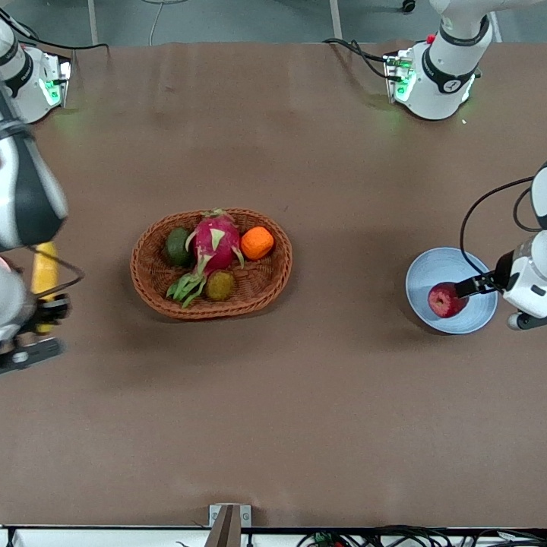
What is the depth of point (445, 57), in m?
1.121
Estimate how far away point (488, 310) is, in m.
1.084
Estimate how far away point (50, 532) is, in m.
0.966
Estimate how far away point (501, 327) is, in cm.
108.3
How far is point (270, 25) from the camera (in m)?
2.464
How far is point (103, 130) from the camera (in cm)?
128.1
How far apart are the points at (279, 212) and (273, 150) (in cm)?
17.2
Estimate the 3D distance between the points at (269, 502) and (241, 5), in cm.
234.1
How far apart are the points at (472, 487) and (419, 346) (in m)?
0.286
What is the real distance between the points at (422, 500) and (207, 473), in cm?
41.9
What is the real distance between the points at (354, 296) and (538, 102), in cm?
74.0
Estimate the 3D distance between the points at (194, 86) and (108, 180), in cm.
34.1
